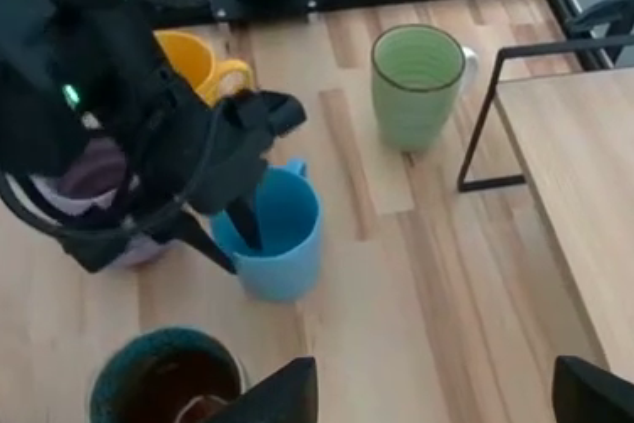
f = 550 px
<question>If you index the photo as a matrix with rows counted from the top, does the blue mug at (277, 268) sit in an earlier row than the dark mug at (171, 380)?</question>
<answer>Yes.</answer>
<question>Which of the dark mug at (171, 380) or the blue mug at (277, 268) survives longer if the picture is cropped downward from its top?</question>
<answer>The dark mug.</answer>
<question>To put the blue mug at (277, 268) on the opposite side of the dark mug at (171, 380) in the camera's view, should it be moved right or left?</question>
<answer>Left.</answer>
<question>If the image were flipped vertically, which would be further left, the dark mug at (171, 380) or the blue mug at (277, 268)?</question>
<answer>The dark mug.</answer>
